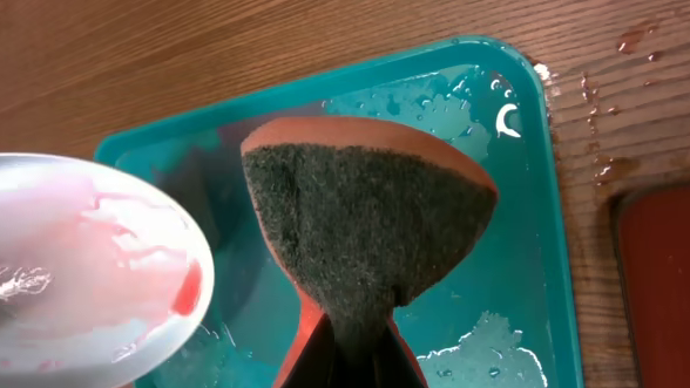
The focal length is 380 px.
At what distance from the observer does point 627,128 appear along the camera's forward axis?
8.76 inches

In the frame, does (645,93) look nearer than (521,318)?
Yes

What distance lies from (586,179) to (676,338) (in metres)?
0.107

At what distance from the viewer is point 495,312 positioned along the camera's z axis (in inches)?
10.31

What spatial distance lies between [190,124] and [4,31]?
0.976ft

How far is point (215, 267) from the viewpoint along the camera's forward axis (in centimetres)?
35.5

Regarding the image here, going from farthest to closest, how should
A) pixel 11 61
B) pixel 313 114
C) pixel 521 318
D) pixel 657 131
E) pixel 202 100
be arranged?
1. pixel 11 61
2. pixel 202 100
3. pixel 313 114
4. pixel 521 318
5. pixel 657 131

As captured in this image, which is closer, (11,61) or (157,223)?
(157,223)

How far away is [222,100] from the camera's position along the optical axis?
334 millimetres

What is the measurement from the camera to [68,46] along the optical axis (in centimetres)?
40.2

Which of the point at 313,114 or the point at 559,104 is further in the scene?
the point at 313,114

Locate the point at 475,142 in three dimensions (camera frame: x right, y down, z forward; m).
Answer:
(0.088, -0.035, 0.254)

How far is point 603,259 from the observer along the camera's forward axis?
0.234 meters

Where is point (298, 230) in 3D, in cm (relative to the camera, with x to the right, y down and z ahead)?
(-1.0, 0.8, 8.0)

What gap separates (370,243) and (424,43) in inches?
8.80

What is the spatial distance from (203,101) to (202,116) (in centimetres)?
1.8

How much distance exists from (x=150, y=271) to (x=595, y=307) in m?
0.293

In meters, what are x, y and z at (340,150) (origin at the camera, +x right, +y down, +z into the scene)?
(-0.001, -0.009, 0.076)

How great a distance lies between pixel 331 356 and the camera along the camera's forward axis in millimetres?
74

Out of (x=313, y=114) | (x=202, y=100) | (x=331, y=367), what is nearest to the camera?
(x=331, y=367)

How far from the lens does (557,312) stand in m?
0.239

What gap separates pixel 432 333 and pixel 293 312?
0.118 metres

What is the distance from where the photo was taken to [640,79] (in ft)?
0.713
